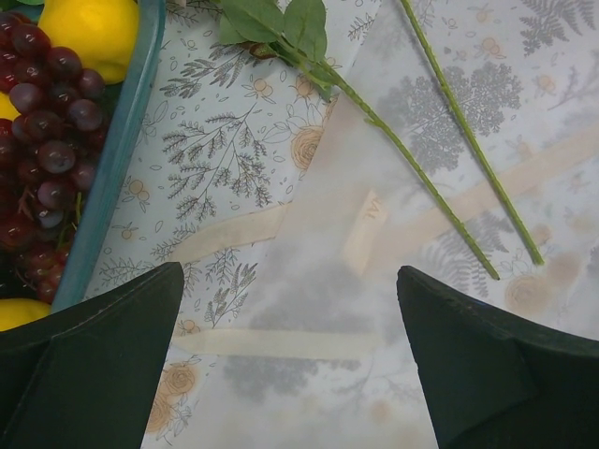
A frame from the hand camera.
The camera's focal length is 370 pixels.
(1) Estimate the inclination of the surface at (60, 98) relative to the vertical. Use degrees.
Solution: around 62°
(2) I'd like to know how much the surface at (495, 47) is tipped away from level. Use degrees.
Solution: around 0°
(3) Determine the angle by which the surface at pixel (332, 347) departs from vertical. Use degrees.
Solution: around 90°
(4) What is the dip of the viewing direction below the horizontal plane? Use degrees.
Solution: around 85°
